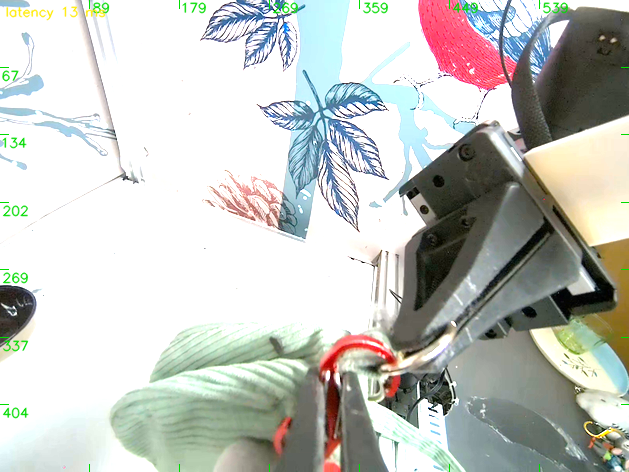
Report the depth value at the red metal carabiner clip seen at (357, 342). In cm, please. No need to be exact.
9
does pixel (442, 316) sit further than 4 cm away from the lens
Yes
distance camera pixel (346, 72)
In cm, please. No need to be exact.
52
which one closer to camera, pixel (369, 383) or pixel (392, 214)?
pixel (369, 383)
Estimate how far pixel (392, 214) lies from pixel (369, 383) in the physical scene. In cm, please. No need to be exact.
61
